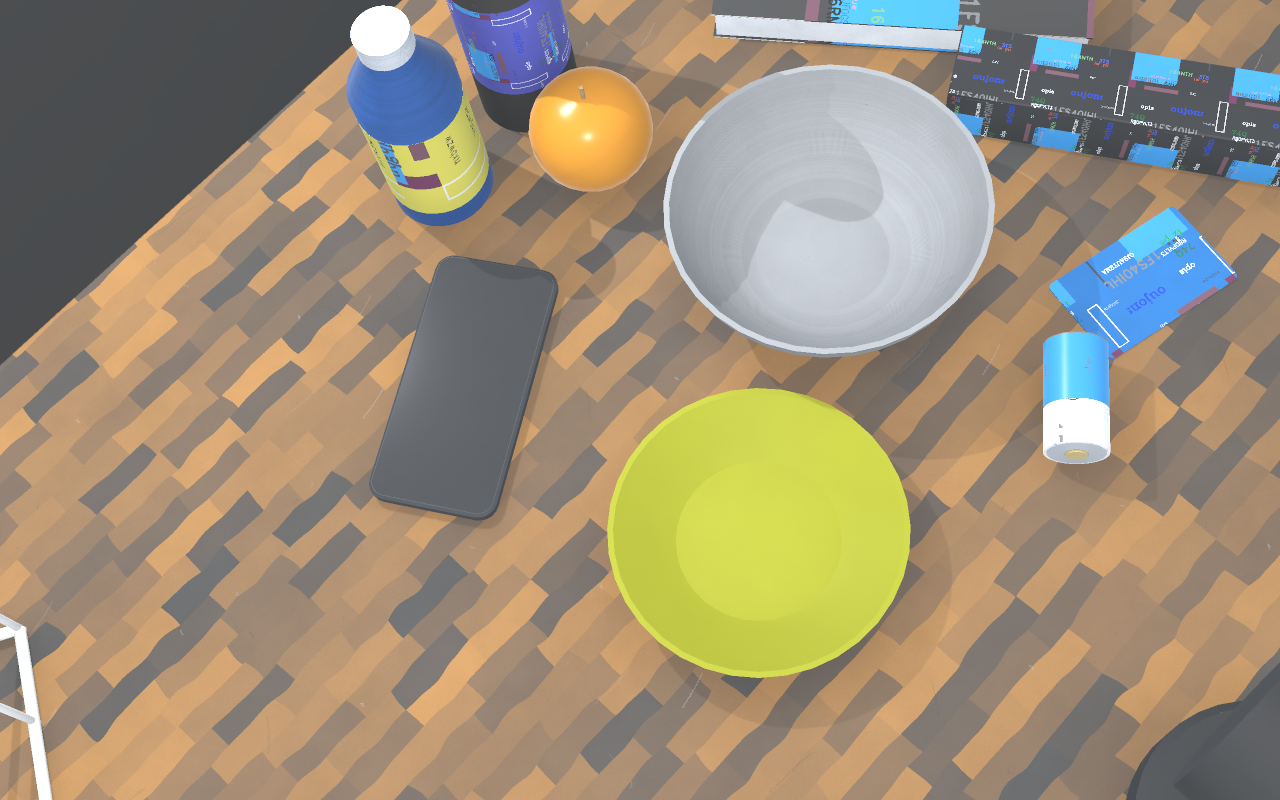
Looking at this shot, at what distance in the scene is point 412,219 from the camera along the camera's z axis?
89.8 cm

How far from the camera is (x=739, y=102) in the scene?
2.764 ft

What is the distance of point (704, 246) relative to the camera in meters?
0.845

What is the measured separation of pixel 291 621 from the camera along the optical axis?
0.813 meters

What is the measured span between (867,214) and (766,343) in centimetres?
13.0

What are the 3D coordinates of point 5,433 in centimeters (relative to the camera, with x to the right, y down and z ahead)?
(-35.7, 1.9, 87.1)

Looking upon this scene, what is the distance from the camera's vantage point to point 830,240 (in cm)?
86.2

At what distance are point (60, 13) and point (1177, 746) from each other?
2.882 ft

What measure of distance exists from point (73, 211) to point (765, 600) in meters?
0.730

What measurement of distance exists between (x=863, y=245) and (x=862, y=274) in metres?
0.018

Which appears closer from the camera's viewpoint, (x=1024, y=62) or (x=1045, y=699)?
(x=1045, y=699)

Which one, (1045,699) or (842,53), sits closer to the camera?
(1045,699)

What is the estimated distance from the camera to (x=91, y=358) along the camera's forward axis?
884mm

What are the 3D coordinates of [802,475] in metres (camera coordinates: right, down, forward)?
(0.085, 0.040, 0.811)

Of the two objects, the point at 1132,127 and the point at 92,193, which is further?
the point at 92,193

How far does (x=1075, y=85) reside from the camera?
84.4 cm

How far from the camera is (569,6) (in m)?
0.944
